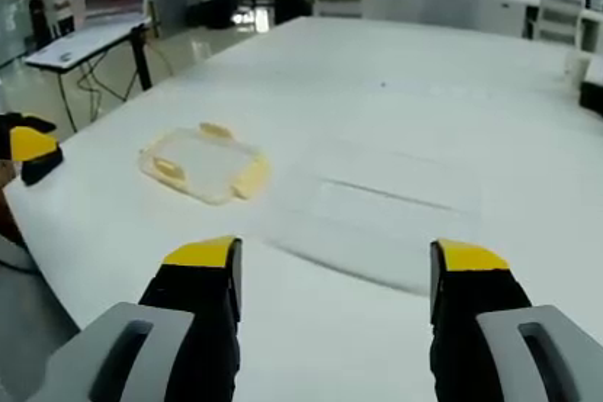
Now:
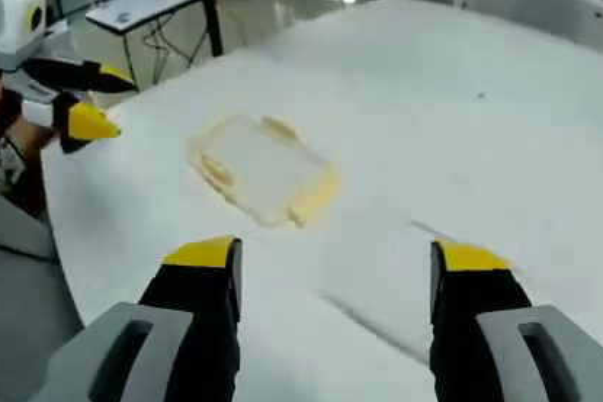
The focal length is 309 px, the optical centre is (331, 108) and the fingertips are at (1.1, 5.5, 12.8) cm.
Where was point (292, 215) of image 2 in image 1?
[237, 193]
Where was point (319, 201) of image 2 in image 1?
[258, 179]
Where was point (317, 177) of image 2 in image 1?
[253, 163]
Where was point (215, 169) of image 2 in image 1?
[167, 168]
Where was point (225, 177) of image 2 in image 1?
[177, 173]
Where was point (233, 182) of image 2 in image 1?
[184, 175]
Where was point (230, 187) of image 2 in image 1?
[182, 180]
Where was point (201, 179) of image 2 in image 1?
[154, 181]
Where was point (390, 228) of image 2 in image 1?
[322, 190]
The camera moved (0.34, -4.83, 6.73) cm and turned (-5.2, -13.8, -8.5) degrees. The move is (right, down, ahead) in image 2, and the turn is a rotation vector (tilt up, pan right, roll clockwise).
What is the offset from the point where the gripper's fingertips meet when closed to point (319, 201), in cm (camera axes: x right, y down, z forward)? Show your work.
Match in image 1: (258, 179)
Lens distortion: small
Without the rotation = (258, 179) rotated by (5.2, 13.8, 8.5) degrees = (327, 143)
Shift in y = 143 - 201 = -58 px
Pixels from centre = 143 - 108 = 35 px
Depth = (focal length * move down - pixels from centre * move ahead) / shift = (309 * (-4.83) - 35 * 6.73) / (-58) = (-1492.47 - 235.55) / (-58) = -1728.02 / (-58) = 29.8 cm
Right of the camera: about -1.2 cm
Down from the camera: about 9.3 cm
Offset = (right, down, depth) - fingertips = (-1.2, 9.3, 29.8) - (1.1, 5.5, 12.8) = (-2.3, 3.8, 17.0) cm
Between the fingers? no
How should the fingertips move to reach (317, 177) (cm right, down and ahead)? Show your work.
Match in image 1: (253, 163)
Lens distortion: small
Without the rotation = (253, 163) rotated by (5.2, 13.8, 8.5) degrees = (324, 127)
Shift in y = 127 - 177 = -50 px
Pixels from centre = 127 - 108 = 19 px
Depth = (focal length * move down - pixels from centre * move ahead) / shift = (309 * (-4.83) - 19 * 6.73) / (-50) = (-1492.47 - 127.87) / (-50) = -1620.34 / (-50) = 32.4 cm
Right of the camera: about -1.5 cm
Down from the camera: about 7.4 cm
Offset = (right, down, depth) - fingertips = (-1.5, 7.4, 32.4) - (1.1, 5.5, 12.8) = (-2.6, 1.9, 19.6) cm
Between the fingers? no
